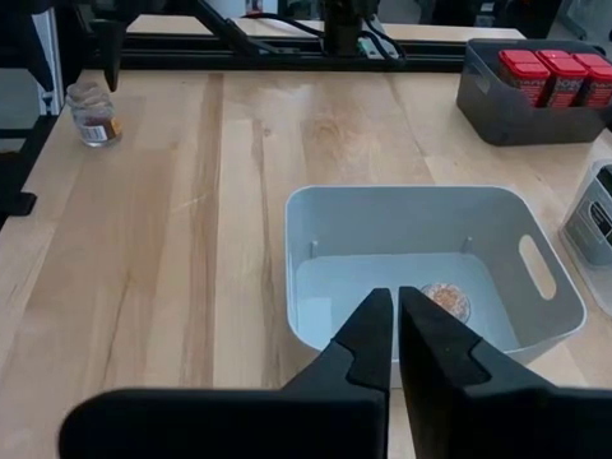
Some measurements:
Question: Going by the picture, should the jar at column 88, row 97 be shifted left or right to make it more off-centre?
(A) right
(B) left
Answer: B

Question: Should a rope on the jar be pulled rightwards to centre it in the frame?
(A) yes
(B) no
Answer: A

